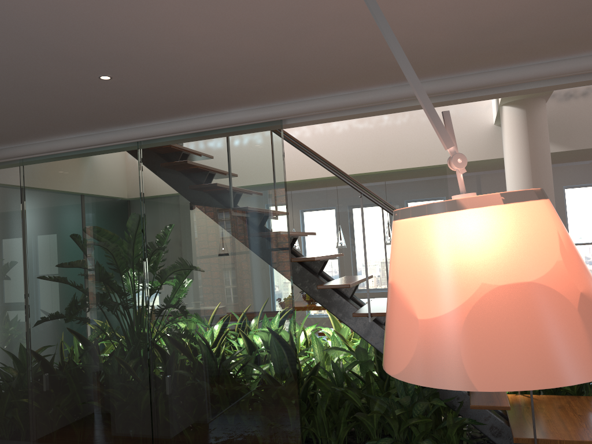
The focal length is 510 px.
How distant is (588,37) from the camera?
2074mm

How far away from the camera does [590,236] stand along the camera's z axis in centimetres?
870

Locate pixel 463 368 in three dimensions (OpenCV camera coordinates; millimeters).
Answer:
(209, 182, 638)

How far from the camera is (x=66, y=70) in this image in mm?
2065

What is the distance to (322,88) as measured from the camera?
2517 mm

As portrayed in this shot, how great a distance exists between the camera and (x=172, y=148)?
3.02 meters

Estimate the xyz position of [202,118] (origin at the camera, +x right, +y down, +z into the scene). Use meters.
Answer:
(-0.52, -0.58, 2.86)

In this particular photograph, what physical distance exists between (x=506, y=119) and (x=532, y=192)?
3.55 metres

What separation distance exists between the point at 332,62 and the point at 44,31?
1094mm

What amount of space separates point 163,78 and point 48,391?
2219 mm

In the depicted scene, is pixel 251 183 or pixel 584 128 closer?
pixel 251 183

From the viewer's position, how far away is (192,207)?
2968 millimetres

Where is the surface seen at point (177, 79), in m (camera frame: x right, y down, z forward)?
(-0.52, -0.63, 2.25)

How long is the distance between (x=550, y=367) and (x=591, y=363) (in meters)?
0.05

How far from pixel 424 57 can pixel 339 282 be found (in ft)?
4.77

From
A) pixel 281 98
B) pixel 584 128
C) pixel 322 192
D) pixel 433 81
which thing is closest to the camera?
pixel 433 81

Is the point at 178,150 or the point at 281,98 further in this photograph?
the point at 178,150

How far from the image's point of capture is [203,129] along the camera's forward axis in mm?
2886

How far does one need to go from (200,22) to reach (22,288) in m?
2.50

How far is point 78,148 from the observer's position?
3.19m

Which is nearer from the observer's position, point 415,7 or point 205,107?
point 415,7

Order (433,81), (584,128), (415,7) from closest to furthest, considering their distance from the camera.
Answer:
(415,7)
(433,81)
(584,128)

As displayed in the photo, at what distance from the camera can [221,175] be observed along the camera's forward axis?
2.92 m
